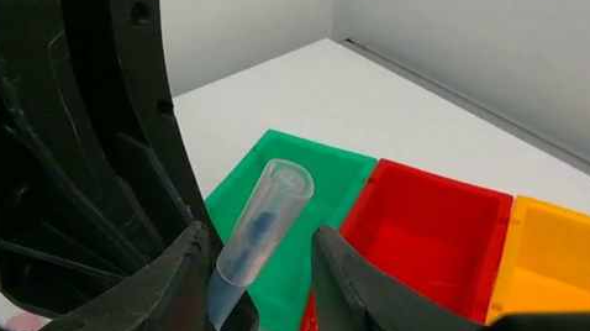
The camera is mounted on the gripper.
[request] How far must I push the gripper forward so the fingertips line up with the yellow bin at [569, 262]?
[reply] 4.6 in in the pointing direction.
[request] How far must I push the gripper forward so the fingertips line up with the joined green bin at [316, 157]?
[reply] 9.7 in in the pointing direction.
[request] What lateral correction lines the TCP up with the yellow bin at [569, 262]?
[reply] About 9.9 in right, I think.
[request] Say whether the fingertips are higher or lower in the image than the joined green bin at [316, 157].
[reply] In the image, the fingertips appear lower than the joined green bin at [316, 157].
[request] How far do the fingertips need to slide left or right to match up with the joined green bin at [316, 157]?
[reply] Close to 2.1 in right.
